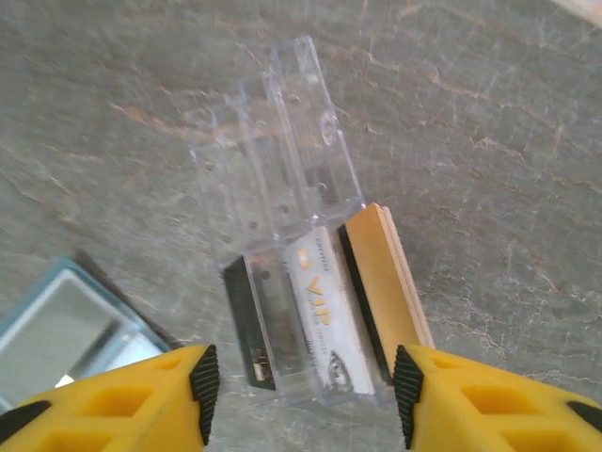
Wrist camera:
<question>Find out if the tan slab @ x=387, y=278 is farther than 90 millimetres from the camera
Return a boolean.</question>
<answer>true</answer>
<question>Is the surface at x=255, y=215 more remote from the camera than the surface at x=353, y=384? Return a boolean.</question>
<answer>true</answer>
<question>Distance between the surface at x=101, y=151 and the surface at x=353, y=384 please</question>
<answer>268 millimetres</answer>
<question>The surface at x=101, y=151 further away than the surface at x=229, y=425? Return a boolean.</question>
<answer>true</answer>
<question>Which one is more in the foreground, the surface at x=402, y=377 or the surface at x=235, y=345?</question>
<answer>the surface at x=402, y=377</answer>
